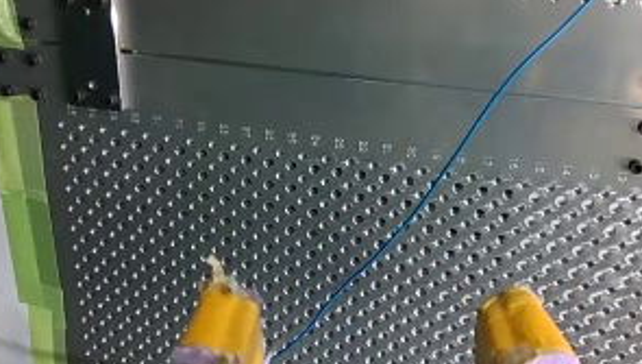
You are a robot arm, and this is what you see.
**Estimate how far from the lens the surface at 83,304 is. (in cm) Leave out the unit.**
66.1

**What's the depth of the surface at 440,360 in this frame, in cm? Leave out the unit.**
57.8

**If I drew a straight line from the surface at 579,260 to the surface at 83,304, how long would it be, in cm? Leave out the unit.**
46.9

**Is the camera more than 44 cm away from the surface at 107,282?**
yep

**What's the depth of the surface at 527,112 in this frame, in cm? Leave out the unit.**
48.4

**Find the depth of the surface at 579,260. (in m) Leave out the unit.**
0.511

